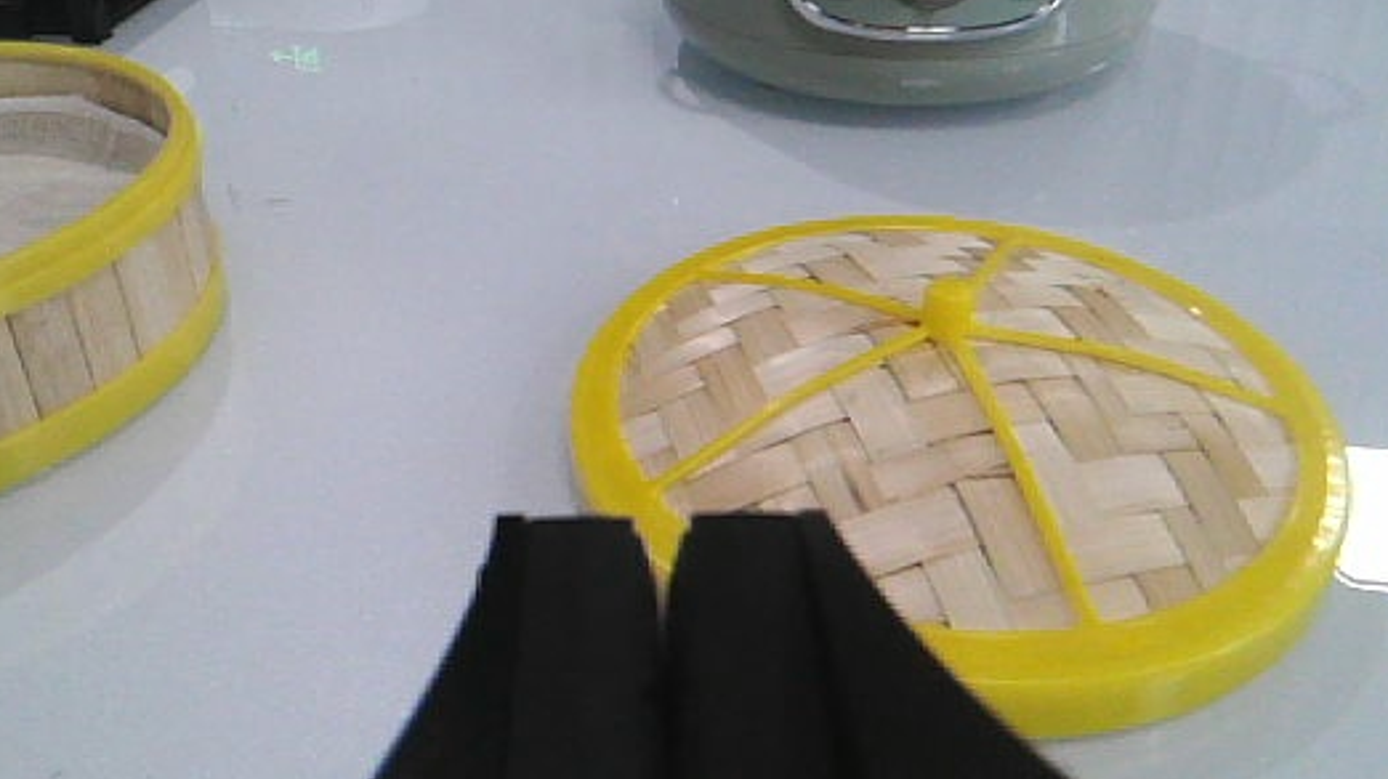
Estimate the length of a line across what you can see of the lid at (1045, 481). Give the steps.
Physical size: about 21.3 cm
Edge pixels: (636, 296), (1314, 603)
Apparent size = sqrt((1314 - 636)^2 + (603 - 296)^2) = 744 px
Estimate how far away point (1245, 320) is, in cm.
45.4
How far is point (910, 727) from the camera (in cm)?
8.2
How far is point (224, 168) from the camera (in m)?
0.57
